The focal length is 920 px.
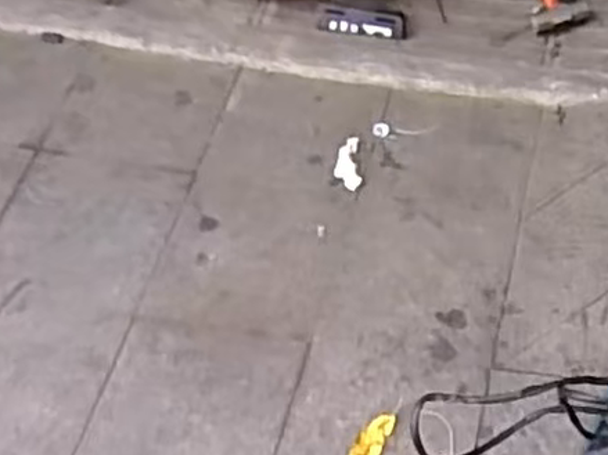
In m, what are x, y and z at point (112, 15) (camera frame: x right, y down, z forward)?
(-0.354, -0.407, 1.942)

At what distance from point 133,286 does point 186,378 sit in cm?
19.9

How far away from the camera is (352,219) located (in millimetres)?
1606

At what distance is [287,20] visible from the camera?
6.006ft

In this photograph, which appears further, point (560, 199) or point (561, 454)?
point (560, 199)

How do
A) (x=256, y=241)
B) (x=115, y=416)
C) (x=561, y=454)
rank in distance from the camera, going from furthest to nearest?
(x=256, y=241) > (x=115, y=416) > (x=561, y=454)

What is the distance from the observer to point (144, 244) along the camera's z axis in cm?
163.7

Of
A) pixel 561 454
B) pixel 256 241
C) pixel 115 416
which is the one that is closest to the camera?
pixel 561 454

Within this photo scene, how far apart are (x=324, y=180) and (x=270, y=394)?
41.4 cm

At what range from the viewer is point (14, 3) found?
1.99 meters

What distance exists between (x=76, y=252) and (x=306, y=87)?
498 millimetres

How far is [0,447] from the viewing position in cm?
147.3

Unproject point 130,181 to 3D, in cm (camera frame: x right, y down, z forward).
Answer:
(-28.9, -7.6, 171.7)

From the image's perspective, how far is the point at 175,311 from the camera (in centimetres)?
155.4

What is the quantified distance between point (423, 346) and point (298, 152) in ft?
1.49

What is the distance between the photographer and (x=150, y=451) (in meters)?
1.43

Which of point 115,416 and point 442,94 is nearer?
point 115,416

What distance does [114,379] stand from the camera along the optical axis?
58.95 inches

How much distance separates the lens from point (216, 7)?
187.8 centimetres

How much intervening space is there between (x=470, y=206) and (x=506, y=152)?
0.437 ft

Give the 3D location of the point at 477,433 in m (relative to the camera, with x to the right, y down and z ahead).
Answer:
(0.258, 0.311, 1.347)

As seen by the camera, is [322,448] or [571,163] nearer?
[322,448]

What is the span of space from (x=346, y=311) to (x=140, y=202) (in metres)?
0.43
